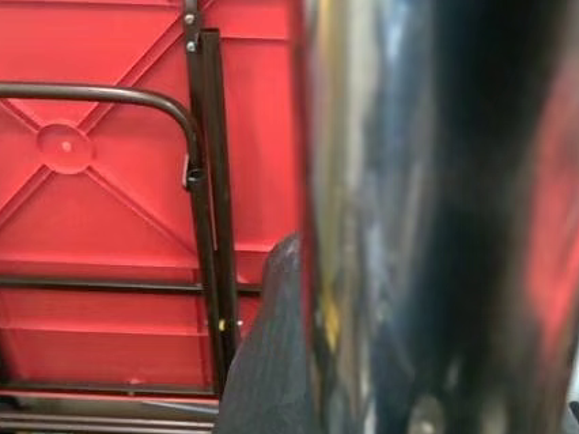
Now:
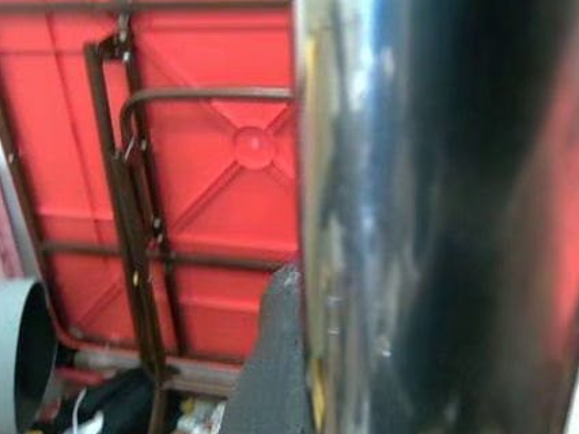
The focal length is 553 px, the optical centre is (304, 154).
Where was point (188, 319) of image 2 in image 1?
[6, 346]
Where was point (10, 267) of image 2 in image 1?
out of view
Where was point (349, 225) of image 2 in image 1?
moved
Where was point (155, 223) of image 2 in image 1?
out of view
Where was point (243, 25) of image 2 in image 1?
[35, 0]
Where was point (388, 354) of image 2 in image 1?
moved
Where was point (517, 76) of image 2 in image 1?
on the gripper
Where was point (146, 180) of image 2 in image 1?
out of view
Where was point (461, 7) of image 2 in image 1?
on the gripper
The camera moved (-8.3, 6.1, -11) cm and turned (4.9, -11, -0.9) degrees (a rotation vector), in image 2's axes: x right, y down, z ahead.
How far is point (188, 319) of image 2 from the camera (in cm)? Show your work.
In image 1: (6, 346)
Lens distortion: small
With the camera's turn undone = (6, 346) rotated by (-4.9, 11, 0.9) degrees = (121, 379)
Parallax in x = 121 - 188 = -67 px
Pixels from centre = 121 - 304 = -183 px
Depth = (focal length · move right - pixels from centre · move ahead) / parallax = (553 · (-8.3) - (-183) · (-11)) / (-67) = (-4589.9 - 2013) / (-67) = -6602.9 / (-67) = 98.6 cm
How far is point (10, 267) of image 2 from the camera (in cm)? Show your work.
In image 1: out of view, so can't triangulate
Estimated depth ≈ 104.1 cm
